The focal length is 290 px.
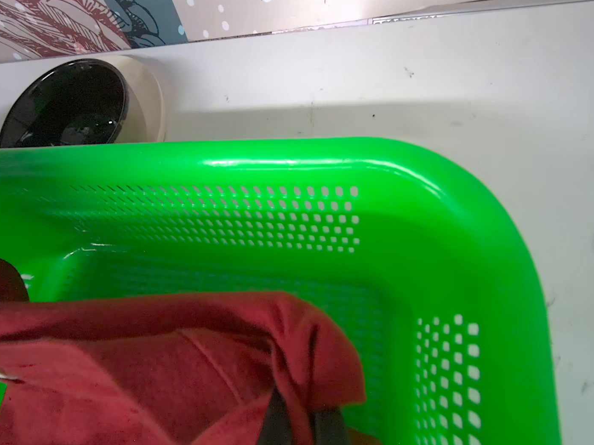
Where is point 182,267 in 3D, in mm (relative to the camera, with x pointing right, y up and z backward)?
(-90, -33, -225)

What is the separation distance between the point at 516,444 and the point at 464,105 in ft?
0.738

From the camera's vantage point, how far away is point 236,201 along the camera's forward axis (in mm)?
159

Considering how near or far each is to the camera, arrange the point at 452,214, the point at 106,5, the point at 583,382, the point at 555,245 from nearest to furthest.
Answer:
the point at 452,214, the point at 583,382, the point at 555,245, the point at 106,5

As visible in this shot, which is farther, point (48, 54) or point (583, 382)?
point (48, 54)

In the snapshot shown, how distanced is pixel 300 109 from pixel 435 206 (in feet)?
0.605

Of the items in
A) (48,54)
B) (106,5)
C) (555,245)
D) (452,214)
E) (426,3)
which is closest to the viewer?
(452,214)

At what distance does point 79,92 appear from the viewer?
0.261 meters

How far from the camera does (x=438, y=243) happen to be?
0.128 metres

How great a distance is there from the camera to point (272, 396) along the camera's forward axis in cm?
8.4

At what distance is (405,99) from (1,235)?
0.335 m

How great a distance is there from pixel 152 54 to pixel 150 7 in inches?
2.16

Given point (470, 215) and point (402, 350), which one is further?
point (402, 350)

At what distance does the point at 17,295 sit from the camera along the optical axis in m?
0.166

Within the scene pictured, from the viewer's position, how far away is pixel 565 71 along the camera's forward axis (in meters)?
0.226

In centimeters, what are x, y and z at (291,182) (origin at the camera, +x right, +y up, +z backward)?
(-0.2, 1.8, -14.1)

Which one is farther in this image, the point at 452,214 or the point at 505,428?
the point at 452,214

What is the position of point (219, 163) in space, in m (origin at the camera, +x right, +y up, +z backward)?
(-0.038, 0.027, -0.142)

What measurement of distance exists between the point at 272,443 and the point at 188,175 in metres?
0.122

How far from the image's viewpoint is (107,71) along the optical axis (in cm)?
24.2

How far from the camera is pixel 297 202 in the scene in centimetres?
15.0

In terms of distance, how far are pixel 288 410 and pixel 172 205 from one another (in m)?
0.135

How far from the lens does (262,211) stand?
162 millimetres
